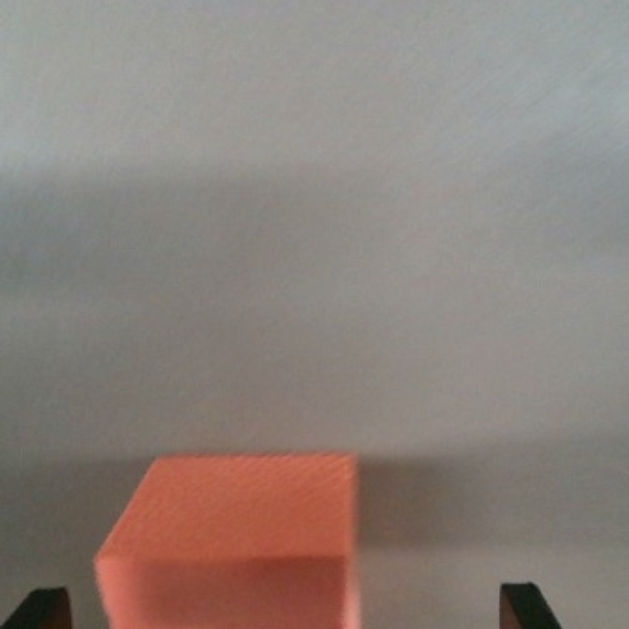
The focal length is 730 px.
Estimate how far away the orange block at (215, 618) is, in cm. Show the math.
Physical span: about 5.8 cm
Opposite edges: (109, 621), (356, 615)
Span in pixels = sqrt((356 - 109)^2 + (621 - 615)^2) = 247 px
Depth = focal length * physical span / span in pixels = 730 * 5.8 / 247 = 17.1 cm
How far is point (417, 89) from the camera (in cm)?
19.2
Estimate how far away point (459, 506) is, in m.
0.219
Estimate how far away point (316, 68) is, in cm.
19.1
